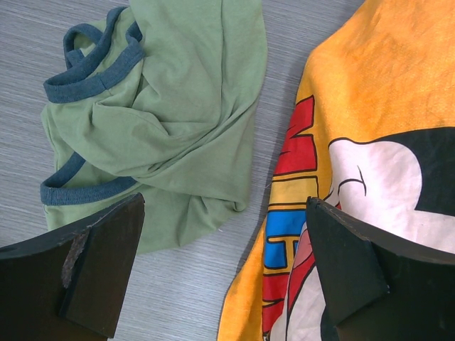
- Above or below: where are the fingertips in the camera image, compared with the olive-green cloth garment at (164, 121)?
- The fingertips appear below the olive-green cloth garment at (164, 121) in the camera image.
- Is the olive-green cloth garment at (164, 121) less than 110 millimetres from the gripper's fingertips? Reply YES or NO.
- NO
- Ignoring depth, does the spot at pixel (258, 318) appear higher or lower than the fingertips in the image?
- The spot at pixel (258, 318) is lower in the image.
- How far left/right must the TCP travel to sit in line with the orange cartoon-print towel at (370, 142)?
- Best guess: 110 millimetres right.
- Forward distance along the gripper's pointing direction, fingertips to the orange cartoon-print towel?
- 69 millimetres along the approach axis.
